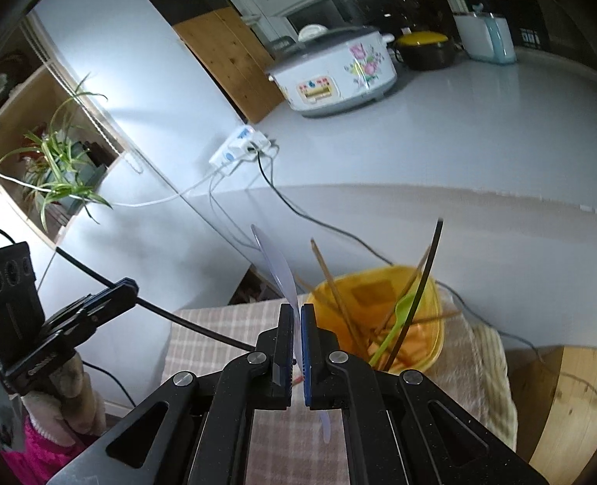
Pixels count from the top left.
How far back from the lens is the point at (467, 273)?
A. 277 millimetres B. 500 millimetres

A

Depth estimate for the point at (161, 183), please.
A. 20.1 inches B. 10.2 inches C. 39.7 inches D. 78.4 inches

A

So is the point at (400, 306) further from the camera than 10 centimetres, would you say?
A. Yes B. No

A

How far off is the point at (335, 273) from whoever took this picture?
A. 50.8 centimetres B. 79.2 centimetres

A

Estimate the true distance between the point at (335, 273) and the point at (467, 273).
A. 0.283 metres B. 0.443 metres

A

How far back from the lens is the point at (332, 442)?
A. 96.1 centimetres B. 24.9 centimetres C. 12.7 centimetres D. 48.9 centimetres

B

